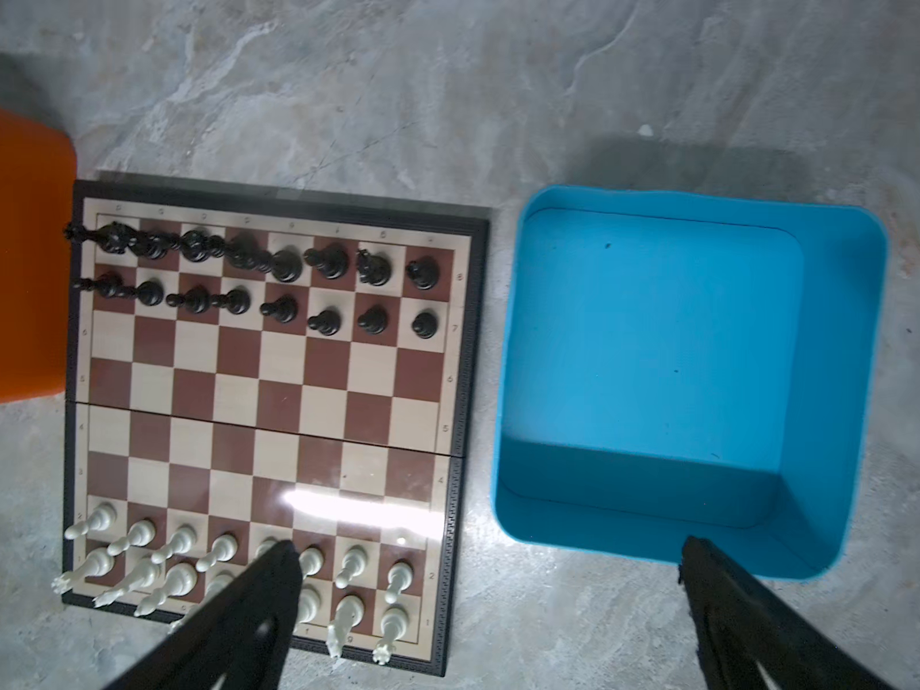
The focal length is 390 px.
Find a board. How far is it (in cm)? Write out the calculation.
Position in the image: (249, 427)
Edge pixels: (67, 408), (465, 447)
Size in pixels = √((465 − 67)² + (447 − 408)²) = 400 px
Physical size ≈ 28.4 cm
Distance = focal length × physical size / size in pixels = 390 × 28.4 / 400 = 27.7 cm
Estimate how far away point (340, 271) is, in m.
0.249
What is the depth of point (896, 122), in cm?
24.1
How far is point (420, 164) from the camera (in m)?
0.264
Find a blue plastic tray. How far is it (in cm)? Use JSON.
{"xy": [690, 332], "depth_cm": 25.3}
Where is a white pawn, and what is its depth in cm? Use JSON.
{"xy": [103, 516], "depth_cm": 27.0}
